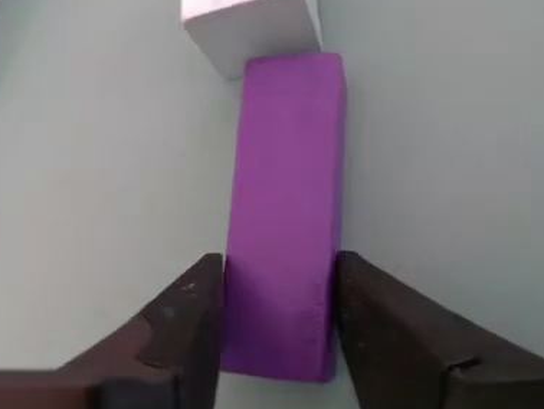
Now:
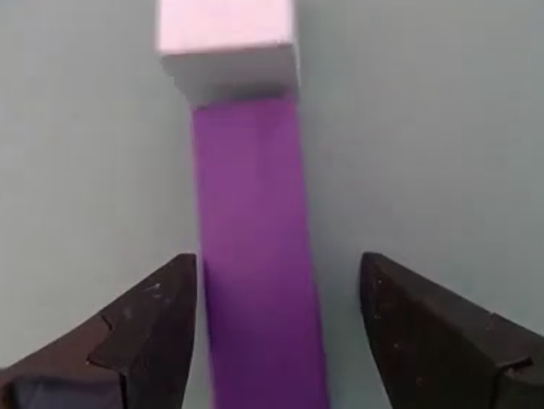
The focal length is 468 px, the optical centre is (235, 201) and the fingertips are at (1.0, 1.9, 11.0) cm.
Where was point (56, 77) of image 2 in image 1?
[108, 71]
